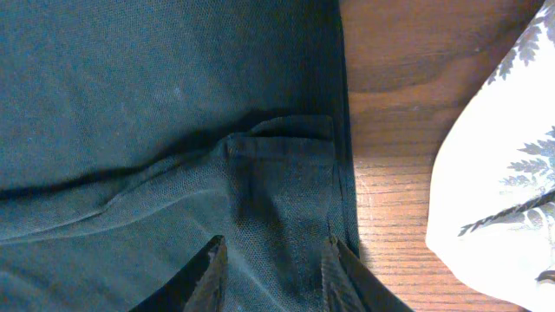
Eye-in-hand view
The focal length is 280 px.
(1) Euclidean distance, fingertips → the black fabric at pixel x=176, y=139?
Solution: 76 mm from the fingertips.
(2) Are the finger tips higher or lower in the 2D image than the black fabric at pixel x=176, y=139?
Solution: In the 2D image, the finger tips appear lower than the black fabric at pixel x=176, y=139.
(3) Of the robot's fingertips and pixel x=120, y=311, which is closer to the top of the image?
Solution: The robot's fingertips are nearer the top of the image than pixel x=120, y=311.
